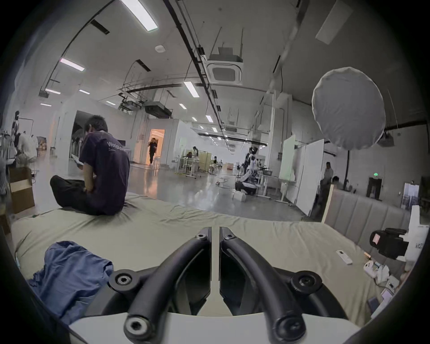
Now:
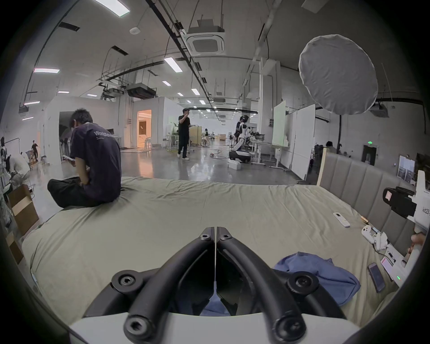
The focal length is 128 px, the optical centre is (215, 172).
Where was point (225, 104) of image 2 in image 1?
[236, 134]
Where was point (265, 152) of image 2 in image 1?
[271, 185]
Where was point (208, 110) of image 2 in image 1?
[219, 138]
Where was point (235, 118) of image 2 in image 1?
[245, 149]
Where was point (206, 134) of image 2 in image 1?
[214, 162]
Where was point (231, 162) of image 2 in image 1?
[236, 193]
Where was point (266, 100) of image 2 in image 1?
[276, 133]
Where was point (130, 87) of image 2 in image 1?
[148, 104]
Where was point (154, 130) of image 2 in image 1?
[164, 150]
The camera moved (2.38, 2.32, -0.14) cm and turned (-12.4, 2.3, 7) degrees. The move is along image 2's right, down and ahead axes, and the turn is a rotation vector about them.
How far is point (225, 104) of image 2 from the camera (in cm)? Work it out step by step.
Match in image 1: (236, 134)
Lens distortion: too large to triangulate
Depth by eye ≈ 678.9 cm
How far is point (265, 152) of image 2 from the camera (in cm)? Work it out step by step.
Match in image 1: (271, 185)
Lens distortion: too large to triangulate
Depth by eye ≈ 537.5 cm
